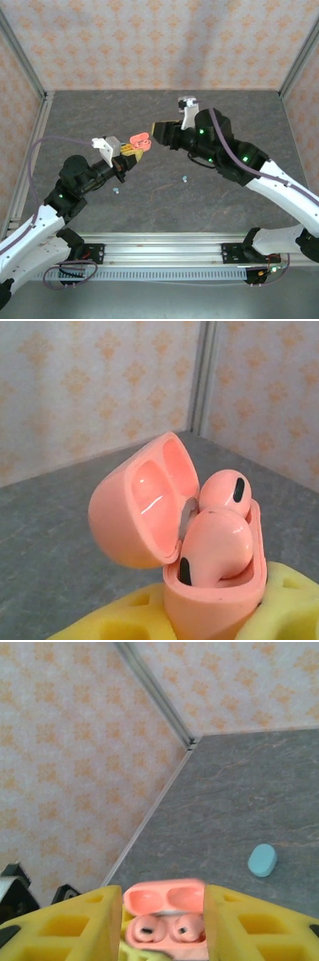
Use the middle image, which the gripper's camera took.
### What's the depth of the salmon-pink charging case at (208, 610) in this frame in cm?
6.8cm

### How far off is the salmon-pink charging case at (208, 610) from the spot at pixel (25, 623) in cm?
42.3cm

### Work out how far the spot at pixel (122, 507) is from the camera's viewpoint. Answer in cm.
6.9cm

### In this image, which is closer: the spot at pixel (25, 623) or the spot at pixel (82, 416)?
the spot at pixel (25, 623)

